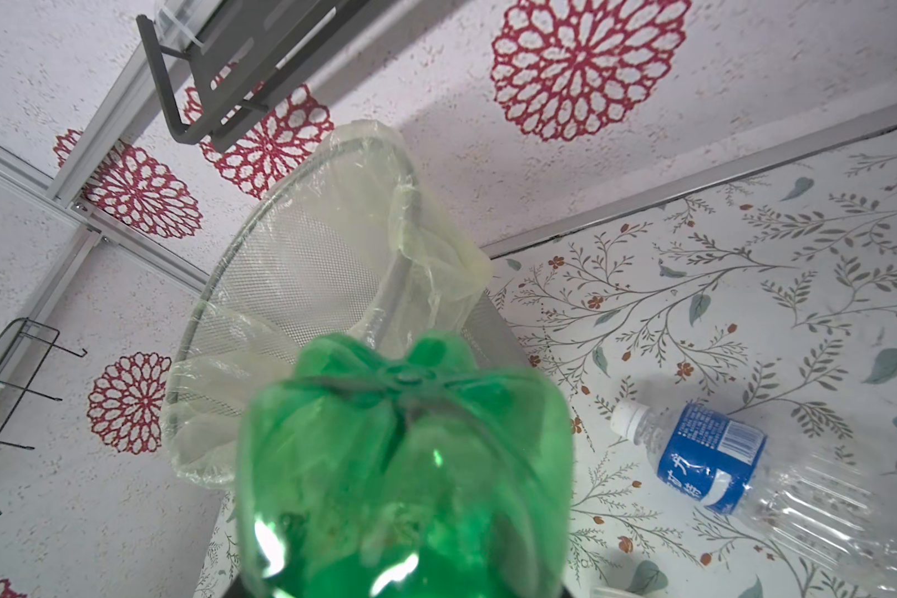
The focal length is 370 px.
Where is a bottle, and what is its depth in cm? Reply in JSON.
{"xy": [810, 502], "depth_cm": 26.2}
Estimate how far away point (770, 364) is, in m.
0.307
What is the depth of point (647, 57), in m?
0.358
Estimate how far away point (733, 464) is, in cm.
24.9
